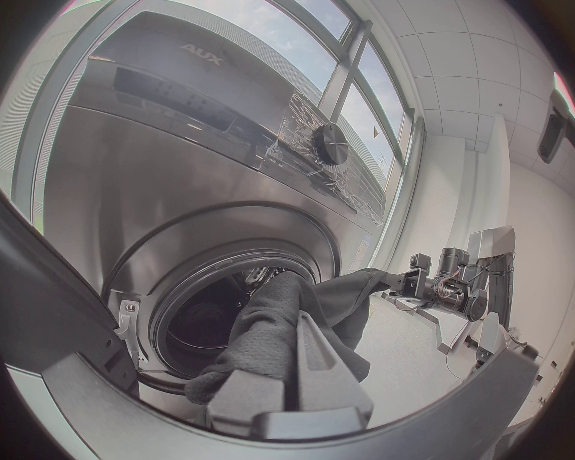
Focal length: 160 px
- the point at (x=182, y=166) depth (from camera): 12 cm
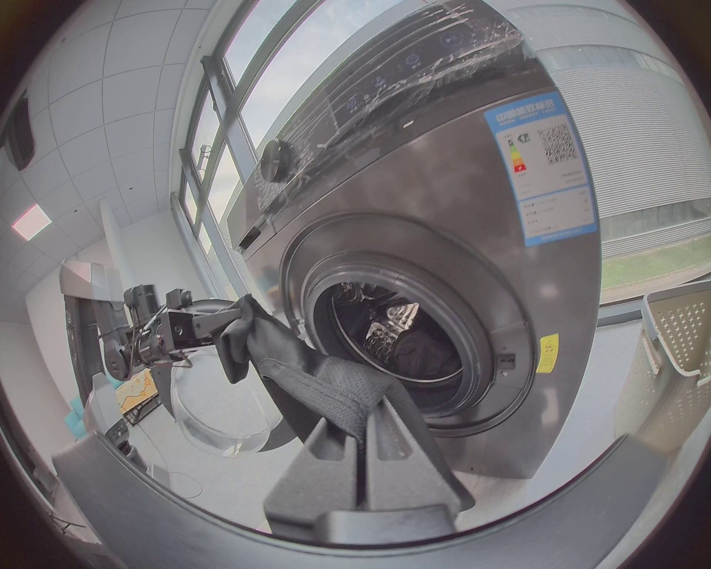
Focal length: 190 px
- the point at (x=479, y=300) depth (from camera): 18 cm
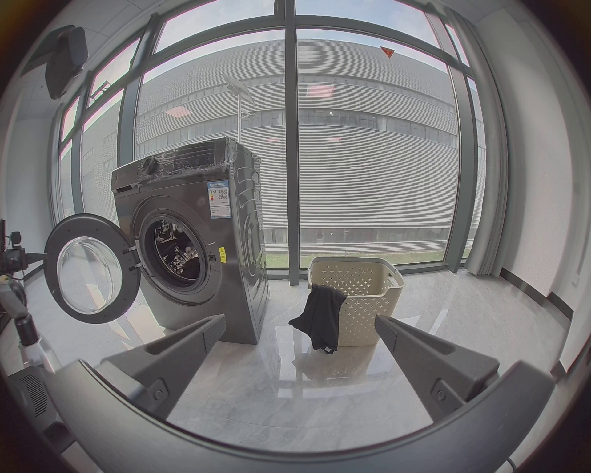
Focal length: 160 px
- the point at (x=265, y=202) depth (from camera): 106 cm
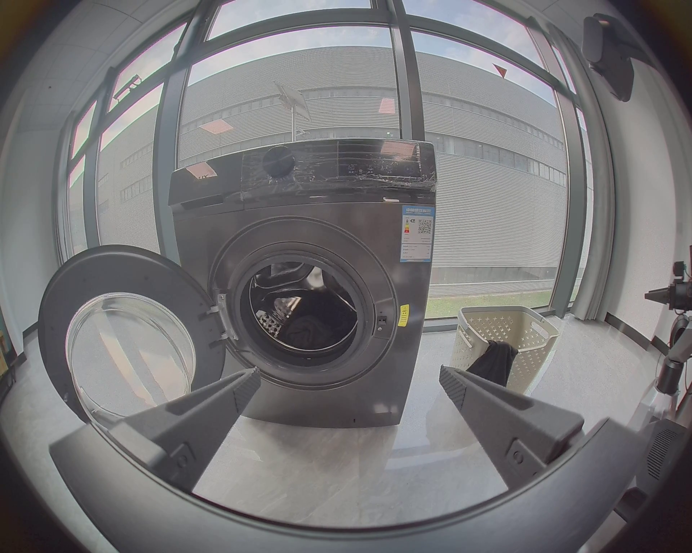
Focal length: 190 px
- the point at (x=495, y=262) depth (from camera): 99 cm
